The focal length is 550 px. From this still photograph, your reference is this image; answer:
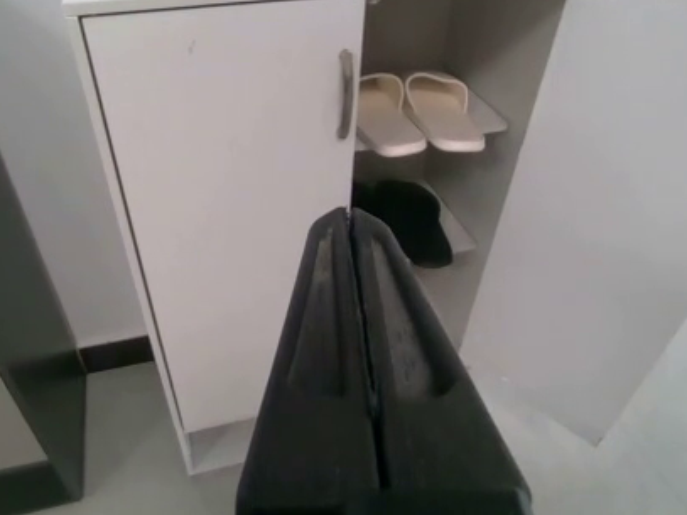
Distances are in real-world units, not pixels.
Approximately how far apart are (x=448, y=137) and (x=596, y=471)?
0.66 metres

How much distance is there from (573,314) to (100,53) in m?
0.60

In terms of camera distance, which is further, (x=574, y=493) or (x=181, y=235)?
(x=574, y=493)

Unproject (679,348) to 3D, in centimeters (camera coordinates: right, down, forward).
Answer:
(64.6, 17.6, 113.0)

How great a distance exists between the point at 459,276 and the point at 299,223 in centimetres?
35.0

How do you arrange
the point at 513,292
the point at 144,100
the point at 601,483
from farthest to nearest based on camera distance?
the point at 601,483, the point at 513,292, the point at 144,100

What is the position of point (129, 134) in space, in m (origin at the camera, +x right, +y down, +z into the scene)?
(-0.189, -0.108, 0.476)

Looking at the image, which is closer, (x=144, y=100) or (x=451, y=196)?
(x=144, y=100)

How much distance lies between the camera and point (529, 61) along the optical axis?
63.3 cm

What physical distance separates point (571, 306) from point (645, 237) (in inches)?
5.43

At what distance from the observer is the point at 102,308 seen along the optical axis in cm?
93.7

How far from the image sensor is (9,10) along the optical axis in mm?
617

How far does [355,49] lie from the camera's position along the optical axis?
49.7 centimetres

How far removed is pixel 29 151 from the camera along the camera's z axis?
28.53 inches

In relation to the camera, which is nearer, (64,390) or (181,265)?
(181,265)

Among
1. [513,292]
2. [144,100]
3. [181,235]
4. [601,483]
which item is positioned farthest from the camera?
[601,483]

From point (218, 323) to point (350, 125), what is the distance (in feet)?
0.95

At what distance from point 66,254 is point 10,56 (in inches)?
12.27

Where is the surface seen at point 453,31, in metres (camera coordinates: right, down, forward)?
(0.150, -0.314, 0.785)

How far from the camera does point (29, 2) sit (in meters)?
0.62

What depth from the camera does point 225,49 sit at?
45.8cm

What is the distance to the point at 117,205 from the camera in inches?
20.28

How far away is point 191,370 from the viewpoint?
71.1 centimetres
